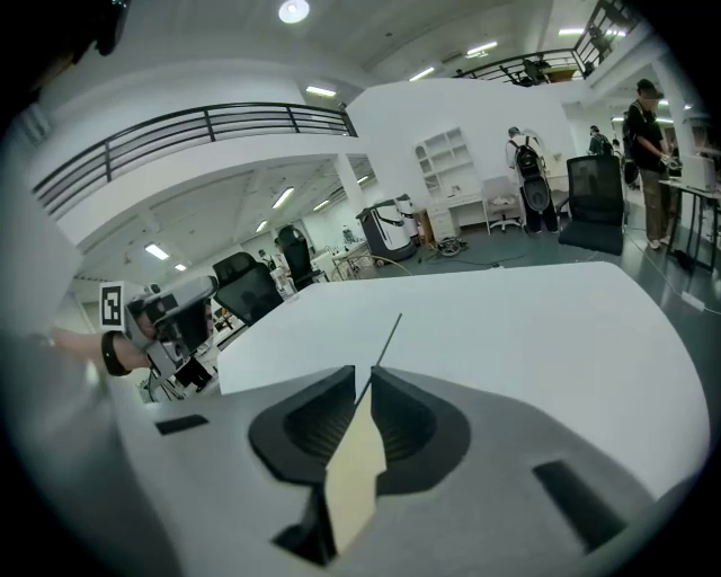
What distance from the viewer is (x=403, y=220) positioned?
3.15 m

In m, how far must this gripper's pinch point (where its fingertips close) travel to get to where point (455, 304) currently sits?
0.30

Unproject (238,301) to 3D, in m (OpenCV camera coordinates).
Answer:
(-0.881, 0.136, 1.055)

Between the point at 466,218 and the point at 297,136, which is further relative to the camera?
the point at 466,218

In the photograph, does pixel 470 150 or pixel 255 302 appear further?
pixel 470 150

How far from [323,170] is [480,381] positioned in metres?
4.95

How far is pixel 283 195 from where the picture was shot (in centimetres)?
378.8

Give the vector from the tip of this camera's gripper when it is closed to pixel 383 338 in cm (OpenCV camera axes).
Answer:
(5.2, 6.1, 22.4)

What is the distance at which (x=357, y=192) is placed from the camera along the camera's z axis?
3.27 meters

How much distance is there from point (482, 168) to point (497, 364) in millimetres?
3531

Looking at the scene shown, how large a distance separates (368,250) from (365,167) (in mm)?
3769

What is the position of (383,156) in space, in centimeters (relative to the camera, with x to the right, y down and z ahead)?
(49.7, -281.4, 324.3)

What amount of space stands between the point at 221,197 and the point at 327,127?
8.913 ft

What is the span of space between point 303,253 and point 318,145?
8.116ft

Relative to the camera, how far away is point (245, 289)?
1136mm

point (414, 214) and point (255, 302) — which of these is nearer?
point (255, 302)

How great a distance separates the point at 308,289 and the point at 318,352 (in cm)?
55.8

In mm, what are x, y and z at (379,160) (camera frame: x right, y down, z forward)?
(407, -2786, 3373)

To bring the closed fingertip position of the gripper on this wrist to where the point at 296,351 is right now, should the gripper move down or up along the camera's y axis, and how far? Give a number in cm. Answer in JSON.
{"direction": "down", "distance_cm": 12.7}

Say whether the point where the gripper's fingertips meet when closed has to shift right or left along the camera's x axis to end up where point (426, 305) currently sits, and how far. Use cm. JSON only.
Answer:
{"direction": "right", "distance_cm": 15.3}

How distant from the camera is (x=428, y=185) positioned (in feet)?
9.76

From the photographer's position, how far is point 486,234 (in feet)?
8.13

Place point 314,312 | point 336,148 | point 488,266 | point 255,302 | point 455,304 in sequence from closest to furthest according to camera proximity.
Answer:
point 455,304 → point 314,312 → point 255,302 → point 488,266 → point 336,148

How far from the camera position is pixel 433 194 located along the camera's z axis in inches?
118.85

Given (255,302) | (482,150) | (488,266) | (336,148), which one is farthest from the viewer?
(336,148)

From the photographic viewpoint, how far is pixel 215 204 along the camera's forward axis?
273.1 cm

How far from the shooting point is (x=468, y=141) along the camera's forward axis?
2.13m
